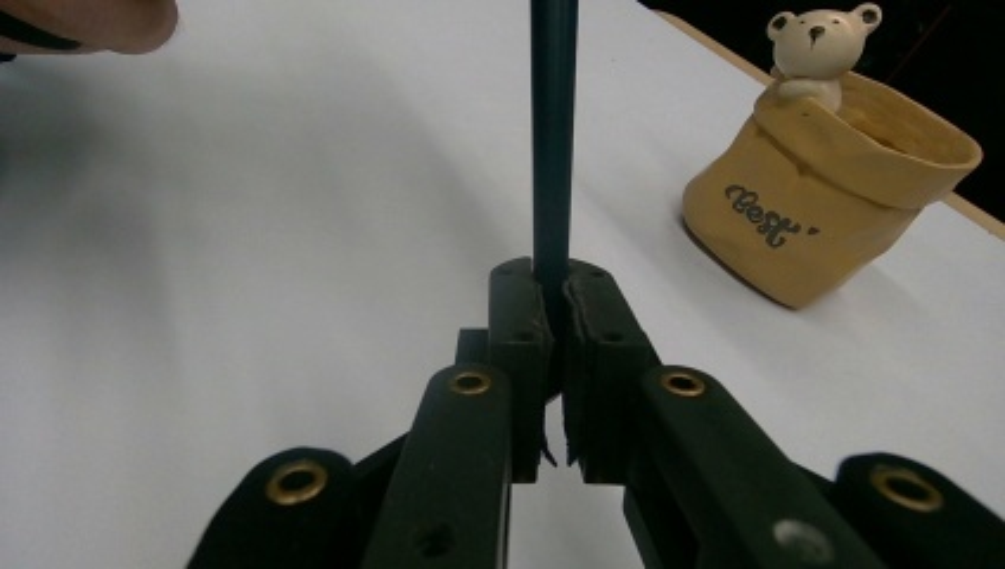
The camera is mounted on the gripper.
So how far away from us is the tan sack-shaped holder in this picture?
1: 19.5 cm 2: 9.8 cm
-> 1
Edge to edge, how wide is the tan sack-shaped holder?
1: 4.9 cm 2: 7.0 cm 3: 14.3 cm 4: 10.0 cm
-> 2
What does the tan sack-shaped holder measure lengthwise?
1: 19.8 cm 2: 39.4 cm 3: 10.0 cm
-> 3
